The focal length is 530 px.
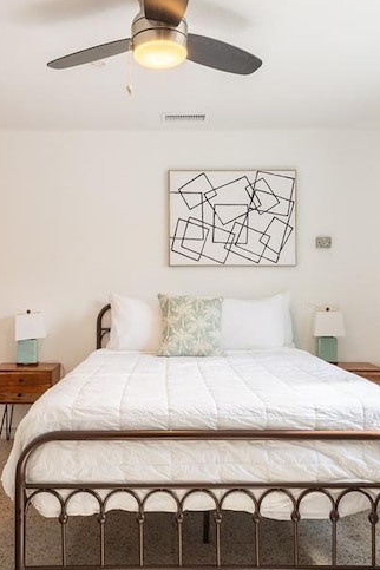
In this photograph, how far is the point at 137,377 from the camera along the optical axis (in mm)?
2602

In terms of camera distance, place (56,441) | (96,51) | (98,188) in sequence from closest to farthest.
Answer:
(56,441)
(96,51)
(98,188)

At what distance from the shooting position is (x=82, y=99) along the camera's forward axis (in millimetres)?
3685

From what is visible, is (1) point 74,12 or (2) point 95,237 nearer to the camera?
(1) point 74,12

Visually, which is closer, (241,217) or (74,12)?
(74,12)

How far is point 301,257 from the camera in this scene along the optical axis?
435 centimetres

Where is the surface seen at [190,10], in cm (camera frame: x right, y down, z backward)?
(0, -124, -256)

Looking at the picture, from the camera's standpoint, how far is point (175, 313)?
370 centimetres

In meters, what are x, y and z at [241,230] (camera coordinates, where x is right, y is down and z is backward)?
(0.42, -0.42, -4.34)

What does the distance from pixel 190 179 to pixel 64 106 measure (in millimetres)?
1099

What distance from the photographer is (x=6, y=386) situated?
154 inches

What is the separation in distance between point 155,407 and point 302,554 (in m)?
1.04

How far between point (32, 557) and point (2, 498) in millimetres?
822

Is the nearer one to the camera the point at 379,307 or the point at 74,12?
the point at 74,12

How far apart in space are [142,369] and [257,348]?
1224 mm

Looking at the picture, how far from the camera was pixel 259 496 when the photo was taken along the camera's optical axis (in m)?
1.87

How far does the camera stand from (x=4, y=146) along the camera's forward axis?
4.41 meters

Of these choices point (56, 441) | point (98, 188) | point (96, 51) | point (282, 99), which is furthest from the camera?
point (98, 188)

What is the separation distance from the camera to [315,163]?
173 inches

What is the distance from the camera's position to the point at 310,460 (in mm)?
1877

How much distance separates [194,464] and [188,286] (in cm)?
254

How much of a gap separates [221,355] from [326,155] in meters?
1.96

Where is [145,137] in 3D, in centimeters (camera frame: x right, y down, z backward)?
(-36, -117, -440)
